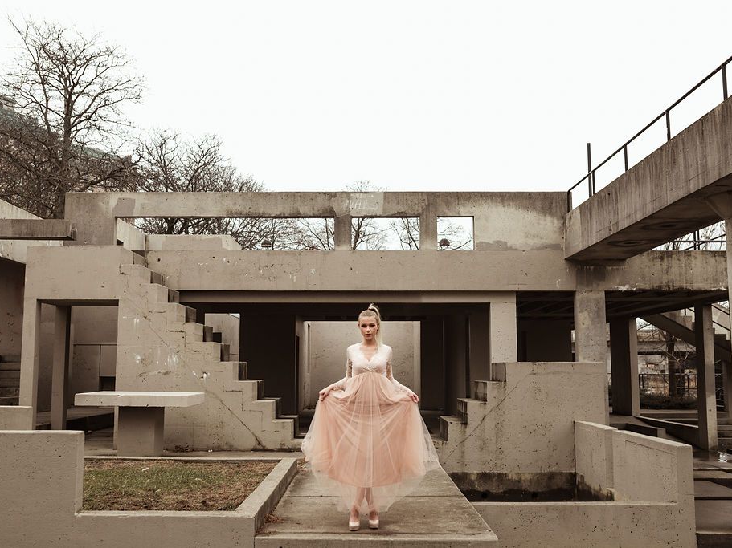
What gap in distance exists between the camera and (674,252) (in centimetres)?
1411

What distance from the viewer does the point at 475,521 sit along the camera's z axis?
20.0ft

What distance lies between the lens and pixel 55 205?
23220 millimetres

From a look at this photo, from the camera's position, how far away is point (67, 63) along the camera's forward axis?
77.3 feet

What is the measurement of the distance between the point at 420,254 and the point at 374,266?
0.91 meters

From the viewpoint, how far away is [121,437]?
1065cm

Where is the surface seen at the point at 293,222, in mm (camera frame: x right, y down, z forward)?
(-3717, -2643, 37006)

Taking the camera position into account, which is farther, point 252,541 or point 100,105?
point 100,105

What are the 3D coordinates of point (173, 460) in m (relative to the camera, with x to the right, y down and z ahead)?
(-2.51, 2.44, 9.43)

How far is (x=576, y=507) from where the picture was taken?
7578 mm

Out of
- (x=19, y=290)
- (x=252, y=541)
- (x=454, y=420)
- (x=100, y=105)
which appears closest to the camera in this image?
(x=252, y=541)

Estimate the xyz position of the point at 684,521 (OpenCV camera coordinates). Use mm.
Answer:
(3329, 2591, 7506)

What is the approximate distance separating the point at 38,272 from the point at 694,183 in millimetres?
10582

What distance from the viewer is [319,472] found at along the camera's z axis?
19.6 feet

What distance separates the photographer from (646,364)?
36.5 meters

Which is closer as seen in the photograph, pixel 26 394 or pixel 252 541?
pixel 252 541

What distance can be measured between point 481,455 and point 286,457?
311cm

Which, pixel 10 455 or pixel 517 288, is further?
pixel 517 288

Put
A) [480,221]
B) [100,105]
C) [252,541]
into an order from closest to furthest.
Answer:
1. [252,541]
2. [480,221]
3. [100,105]

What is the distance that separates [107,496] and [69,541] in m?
1.12

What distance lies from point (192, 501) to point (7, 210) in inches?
439

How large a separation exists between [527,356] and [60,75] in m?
17.7

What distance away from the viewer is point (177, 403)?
9864mm
